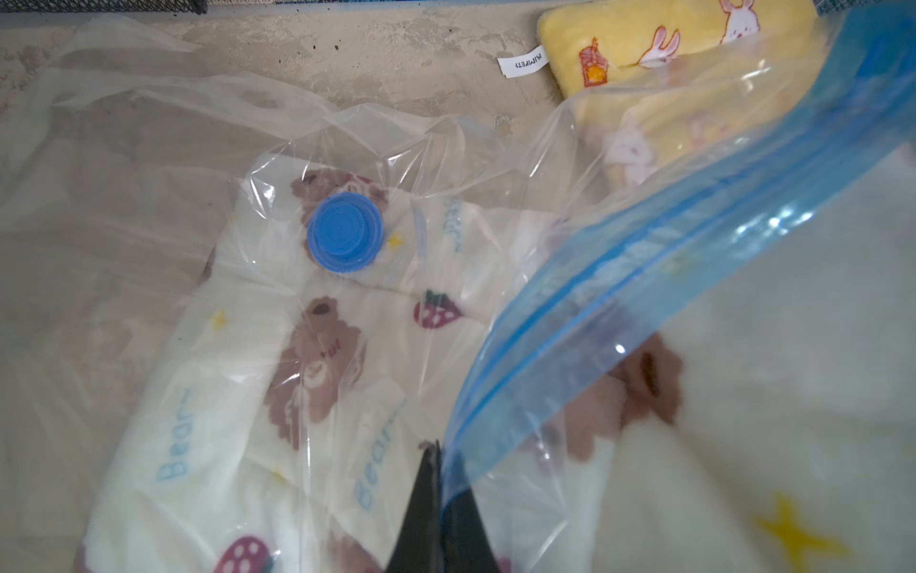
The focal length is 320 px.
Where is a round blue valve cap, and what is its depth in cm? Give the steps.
Position in the image: (345, 225)
Edge pixels: (345, 192), (345, 272)
Apparent size = 272 - 192 = 80 px
Actual size ≈ 5.4 cm
Distance = focal length × actual size / apparent size = 320 × 5.4 / 80 = 21.6 cm
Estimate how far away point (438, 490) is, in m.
0.076
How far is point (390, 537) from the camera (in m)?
0.181
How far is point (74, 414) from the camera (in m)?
0.219
